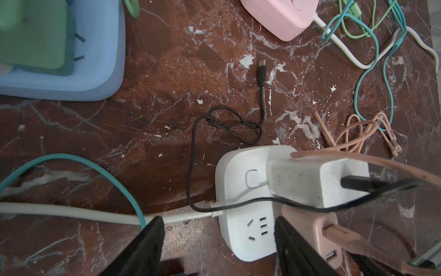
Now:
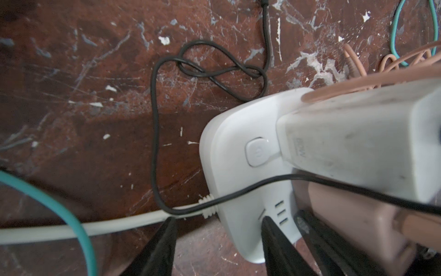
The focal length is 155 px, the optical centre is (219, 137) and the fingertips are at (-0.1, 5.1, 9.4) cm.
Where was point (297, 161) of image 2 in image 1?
[276, 189]
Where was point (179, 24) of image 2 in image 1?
[209, 93]
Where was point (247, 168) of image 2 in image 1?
[245, 188]
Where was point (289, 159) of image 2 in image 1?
[272, 187]
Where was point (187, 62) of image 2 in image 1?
[213, 118]
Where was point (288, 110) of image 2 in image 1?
[274, 157]
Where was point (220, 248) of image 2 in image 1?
[221, 247]
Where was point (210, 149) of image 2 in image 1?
[224, 173]
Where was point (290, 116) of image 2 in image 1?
[275, 160]
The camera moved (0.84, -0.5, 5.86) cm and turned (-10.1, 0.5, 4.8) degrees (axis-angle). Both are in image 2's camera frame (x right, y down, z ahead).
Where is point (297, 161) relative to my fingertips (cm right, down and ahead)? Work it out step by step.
Match in image 1: (276, 189)
Lens distortion: small
Without the rotation = (276, 189) rotated by (10.1, -0.5, -4.8) degrees = (275, 155)
Shift in x = 275 - 297 = -22 px
Pixels from centre = 275 - 219 = 56 px
Depth = (focal length * move right - pixels from centre * move ahead) / shift = (155 * 0.84 - 56 * 5.86) / (-22) = (130.2 - 328.16) / (-22) = -197.96 / (-22) = 9.0 cm
Right of the camera = (x - centre x) * depth / focal length = (297 - 219) * 9.0 / 155 = 4.5 cm
Down from the camera = (y - centre y) * depth / focal length = (161 - 137) * 9.0 / 155 = 1.4 cm
From the fingertips = (right, down, depth) - fingertips = (4.5, 1.4, 9.0) - (-0.1, 5.1, 9.4) = (4.6, -3.7, -0.4) cm
Would the fingertips close on that exact spot? no
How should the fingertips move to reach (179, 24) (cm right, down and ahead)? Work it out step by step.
Match in image 1: (209, 93)
Lens distortion: small, but non-square pixels can throw off triangulation
Depth by eye ~ 10.0 cm
Right of the camera ~ -2.6 cm
Down from the camera ~ -6.8 cm
From the fingertips = (right, down, depth) - fingertips = (-2.6, -6.8, 10.0) - (-0.1, 5.1, 9.4) = (-2.5, -11.9, 0.6) cm
Would the fingertips close on that exact spot? no
